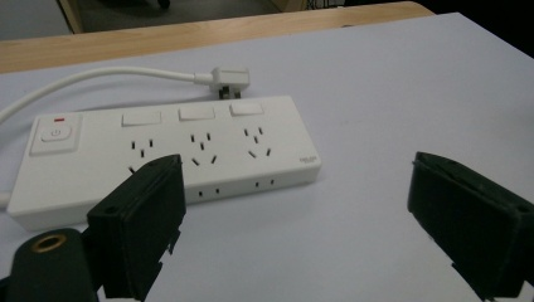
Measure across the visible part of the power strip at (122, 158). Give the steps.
Physical span ≈ 21.3 cm
Opposite edges: (18, 176), (305, 128)
Span in pixels = √((305 - 18)² + (176 - 128)²) = 291 px
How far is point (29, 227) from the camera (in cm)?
17.8
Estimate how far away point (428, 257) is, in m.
0.21
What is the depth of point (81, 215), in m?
0.18
